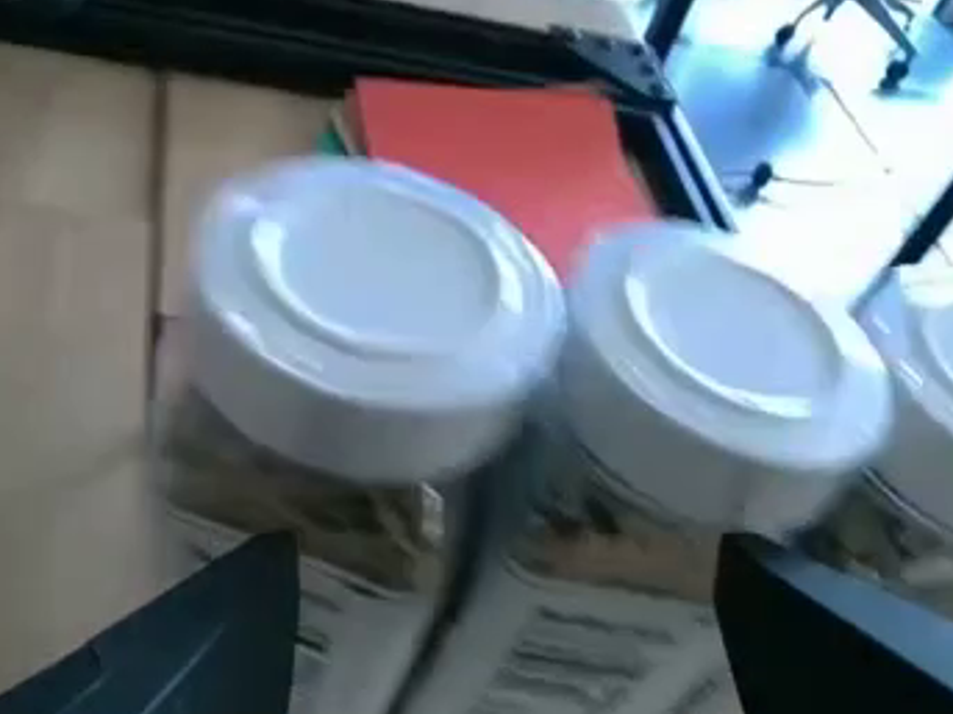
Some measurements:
To grasp the white cap at pixel (376, 312), the gripper must open about 4 centimetres.
The camera sees the white cap at pixel (376, 312) at a depth of 10 centimetres.
Judging by eye, the white-capped jar at pixel (718, 407) is 11 centimetres from the camera.
